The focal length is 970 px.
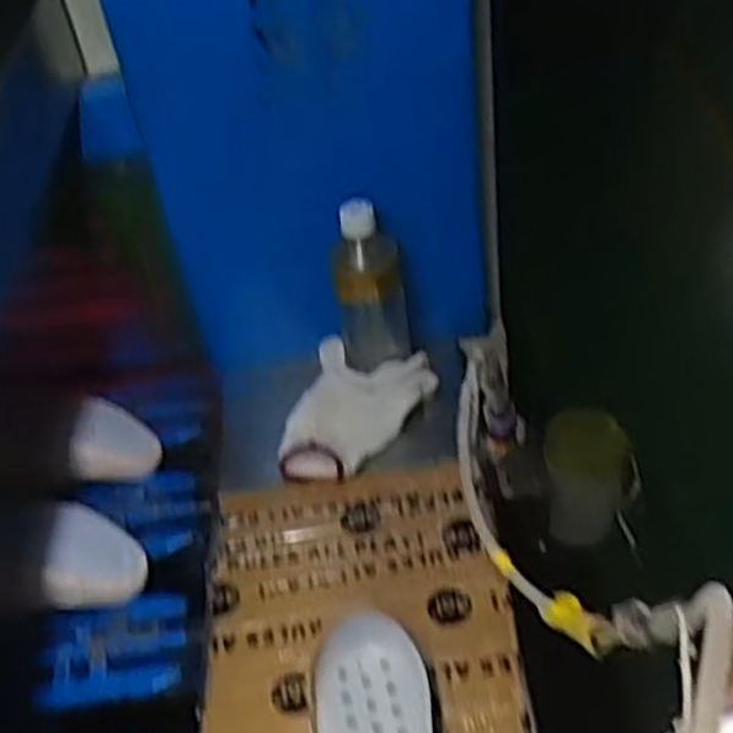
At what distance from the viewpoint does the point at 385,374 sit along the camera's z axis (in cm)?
85.5

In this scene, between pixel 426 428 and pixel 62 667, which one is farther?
pixel 426 428

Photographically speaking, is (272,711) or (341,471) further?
(341,471)

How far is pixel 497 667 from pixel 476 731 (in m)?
0.05

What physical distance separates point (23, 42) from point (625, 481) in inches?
24.26

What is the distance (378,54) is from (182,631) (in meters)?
0.49

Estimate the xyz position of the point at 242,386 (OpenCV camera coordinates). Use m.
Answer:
(-0.124, 0.021, 0.974)

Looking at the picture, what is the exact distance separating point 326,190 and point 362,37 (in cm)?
20.1

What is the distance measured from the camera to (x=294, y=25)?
2.234 feet

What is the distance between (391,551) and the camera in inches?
30.15

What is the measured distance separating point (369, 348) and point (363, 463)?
0.14 meters

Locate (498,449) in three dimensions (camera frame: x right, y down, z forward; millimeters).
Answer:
(113, 71, 832)

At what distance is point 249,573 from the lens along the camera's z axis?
30.00 inches

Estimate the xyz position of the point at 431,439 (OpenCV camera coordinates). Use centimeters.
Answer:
(5.6, 6.4, 84.3)

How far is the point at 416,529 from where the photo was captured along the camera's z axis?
0.78 meters

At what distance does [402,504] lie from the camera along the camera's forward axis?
80.0cm

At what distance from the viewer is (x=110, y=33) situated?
724 millimetres

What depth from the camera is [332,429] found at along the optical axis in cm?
82.8

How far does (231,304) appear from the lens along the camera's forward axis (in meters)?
1.02

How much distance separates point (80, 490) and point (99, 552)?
0.08 m

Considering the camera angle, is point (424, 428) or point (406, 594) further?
point (424, 428)

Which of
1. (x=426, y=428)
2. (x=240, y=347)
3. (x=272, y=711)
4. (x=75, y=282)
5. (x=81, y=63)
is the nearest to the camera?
(x=272, y=711)

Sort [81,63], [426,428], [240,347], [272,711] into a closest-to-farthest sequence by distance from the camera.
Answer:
[272,711], [81,63], [426,428], [240,347]
